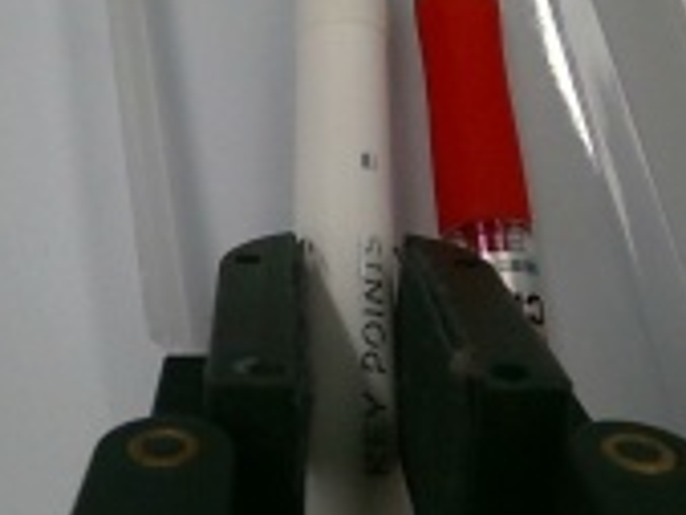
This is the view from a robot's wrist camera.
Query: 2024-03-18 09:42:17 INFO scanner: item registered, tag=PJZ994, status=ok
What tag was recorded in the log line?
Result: PJZ994
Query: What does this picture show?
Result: A dark two-fingered gripper is positioned around a white, pen-like object, with a red-topped object lying beside it on a pale surface.
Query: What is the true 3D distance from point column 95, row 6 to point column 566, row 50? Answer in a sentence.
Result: Taking depth into account, point column 95, row 6 and point column 566, row 50 are 0.071 metres apart.
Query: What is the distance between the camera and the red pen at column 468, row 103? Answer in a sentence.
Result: From the lens, the red pen at column 468, row 103 is about 0.116 metres away.
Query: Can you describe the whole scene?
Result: Two dark gripper jaws reach in from the bottom of the view, on either side of a white cylindrical object with black lettering. To its right is an object with a bright red upper part and a printed lower part. The background is pale grey, with clear or translucent strips towards the left and right sides.
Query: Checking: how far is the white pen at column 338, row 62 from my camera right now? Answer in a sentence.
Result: The z-distance from the camera to the white pen at column 338, row 62 is 0.098 metres.
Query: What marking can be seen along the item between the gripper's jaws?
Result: It has the words "KEY POINTS" printed in black.
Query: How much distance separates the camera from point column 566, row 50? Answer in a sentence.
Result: The scene depth at point column 566, row 50 is 0.132 metres.
